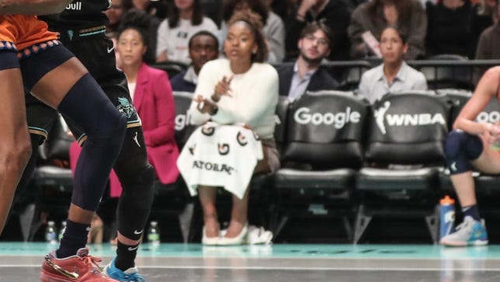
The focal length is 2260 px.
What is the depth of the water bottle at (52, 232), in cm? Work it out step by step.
Edges: (51, 220), (51, 248)
Physical span ≈ 20.3 cm
Apparent span = 248 - 220 = 28 px
Depth = focal length * physical span / apparent span = 2260 * 20.3 / 28 = 1638.5 cm
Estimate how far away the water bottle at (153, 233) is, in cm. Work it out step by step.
Edges: (153, 221), (154, 246)
Physical span ≈ 18.4 cm
Apparent span = sqrt((154 - 153)^2 + (246 - 221)^2) = 25 px
Depth = focal length * physical span / apparent span = 2260 * 18.4 / 25 = 1663.4 cm
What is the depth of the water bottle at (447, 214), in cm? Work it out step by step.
Edges: (445, 195), (447, 235)
Physical span ≈ 27.0 cm
Apparent span = sqrt((447 - 445)^2 + (235 - 195)^2) = 40 px
Depth = focal length * physical span / apparent span = 2260 * 27.0 / 40 = 1525.5 cm
